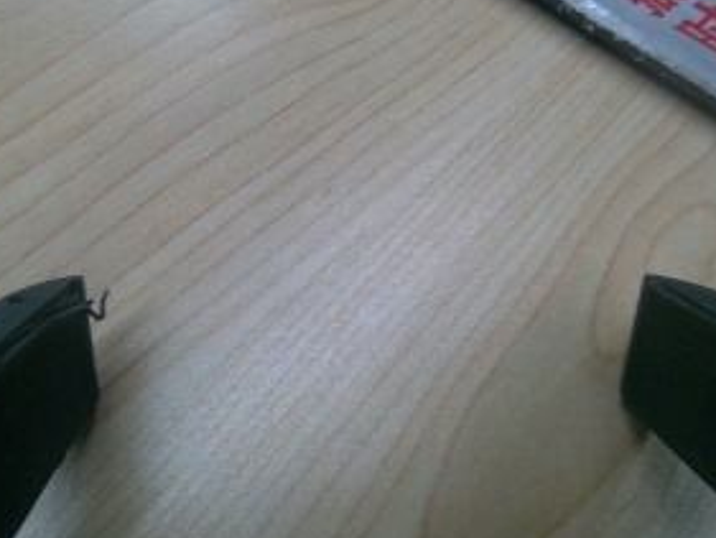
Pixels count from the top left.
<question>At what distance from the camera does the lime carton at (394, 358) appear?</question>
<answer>I don't see a lime carton.</answer>
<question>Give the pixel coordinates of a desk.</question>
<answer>(335, 276)</answer>
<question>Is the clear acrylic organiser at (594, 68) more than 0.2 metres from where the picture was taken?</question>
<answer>I can't spot any clear acrylic organiser.</answer>
